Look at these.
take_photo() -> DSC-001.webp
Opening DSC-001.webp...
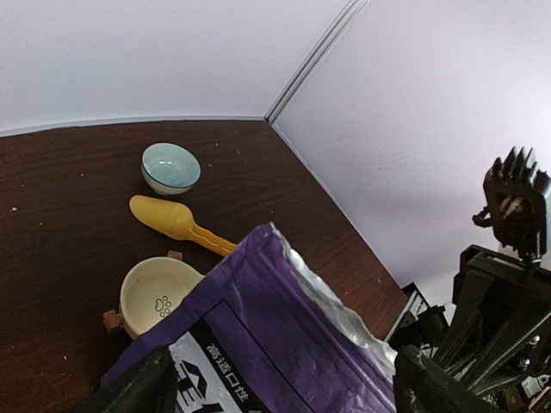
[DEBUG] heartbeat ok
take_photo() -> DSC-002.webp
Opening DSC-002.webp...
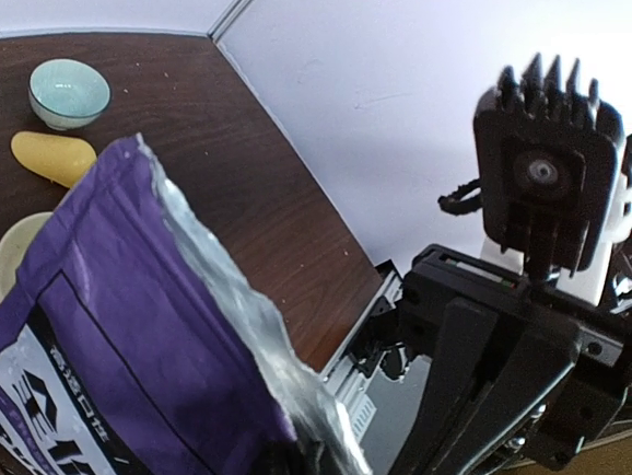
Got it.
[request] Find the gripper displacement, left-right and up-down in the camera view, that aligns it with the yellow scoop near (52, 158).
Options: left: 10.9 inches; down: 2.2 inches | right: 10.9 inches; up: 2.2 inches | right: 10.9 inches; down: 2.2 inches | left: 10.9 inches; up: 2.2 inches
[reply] left: 10.9 inches; up: 2.2 inches
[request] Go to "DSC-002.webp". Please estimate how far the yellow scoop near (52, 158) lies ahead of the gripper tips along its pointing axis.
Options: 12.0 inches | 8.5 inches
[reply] 12.0 inches
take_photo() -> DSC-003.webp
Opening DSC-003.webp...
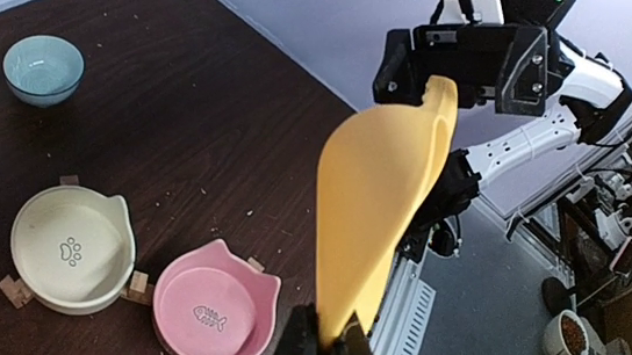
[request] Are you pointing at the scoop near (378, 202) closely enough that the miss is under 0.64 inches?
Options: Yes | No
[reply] No
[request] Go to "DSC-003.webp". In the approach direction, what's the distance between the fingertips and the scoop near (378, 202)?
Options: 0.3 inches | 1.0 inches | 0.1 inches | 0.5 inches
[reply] 1.0 inches
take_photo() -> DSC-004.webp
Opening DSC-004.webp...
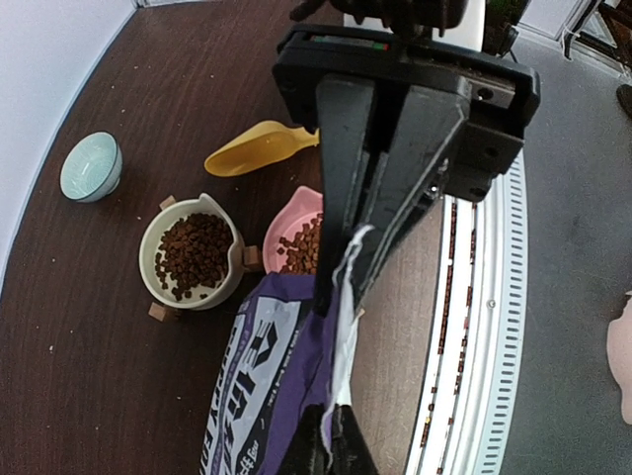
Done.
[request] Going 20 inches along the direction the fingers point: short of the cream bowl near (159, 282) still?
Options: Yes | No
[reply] No
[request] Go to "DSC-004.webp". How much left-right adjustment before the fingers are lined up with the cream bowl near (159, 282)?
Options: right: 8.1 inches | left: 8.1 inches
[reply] left: 8.1 inches
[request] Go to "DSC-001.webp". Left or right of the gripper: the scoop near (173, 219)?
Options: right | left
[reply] left
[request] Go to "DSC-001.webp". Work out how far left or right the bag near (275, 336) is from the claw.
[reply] left: 0.2 inches
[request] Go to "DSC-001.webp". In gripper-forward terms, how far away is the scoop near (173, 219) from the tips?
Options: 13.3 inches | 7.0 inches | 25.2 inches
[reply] 13.3 inches
